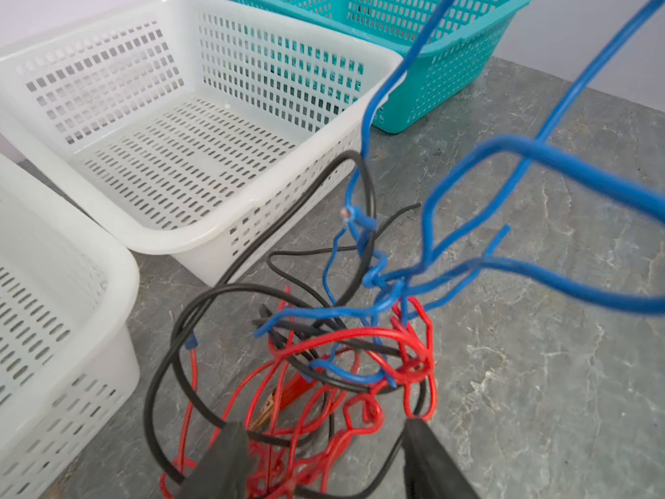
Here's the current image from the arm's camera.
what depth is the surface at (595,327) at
25.4 centimeters.
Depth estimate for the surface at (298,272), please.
28.3 centimeters.
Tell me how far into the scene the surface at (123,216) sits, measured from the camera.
17.6 centimeters.
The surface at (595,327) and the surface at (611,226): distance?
11.2 centimeters.
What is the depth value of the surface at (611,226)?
31.3 centimeters.
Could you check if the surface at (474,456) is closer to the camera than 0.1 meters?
Nope.
